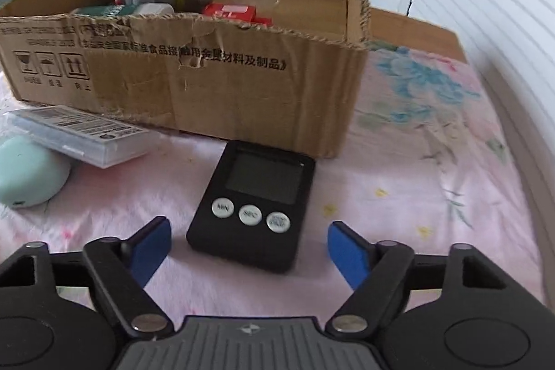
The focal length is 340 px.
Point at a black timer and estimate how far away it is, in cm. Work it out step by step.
Pixel: (255, 203)
Endpoints: (205, 191), (304, 218)
Size in pixels = √((304 − 205)² + (218 − 191)²) = 103 px
Real size ≈ 5.2 cm
Depth = focal length × real size / size in pixels = 340 × 5.2 / 103 = 17.2 cm
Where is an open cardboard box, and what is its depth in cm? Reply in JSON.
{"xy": [180, 62], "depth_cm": 16.7}
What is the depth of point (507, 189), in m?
0.18
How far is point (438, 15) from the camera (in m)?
0.52
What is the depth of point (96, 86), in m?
0.19
